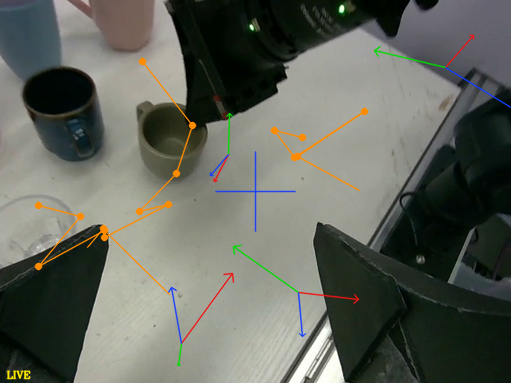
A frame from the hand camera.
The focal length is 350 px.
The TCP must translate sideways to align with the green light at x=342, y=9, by 6.8cm right.
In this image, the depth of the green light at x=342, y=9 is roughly 18.2cm.
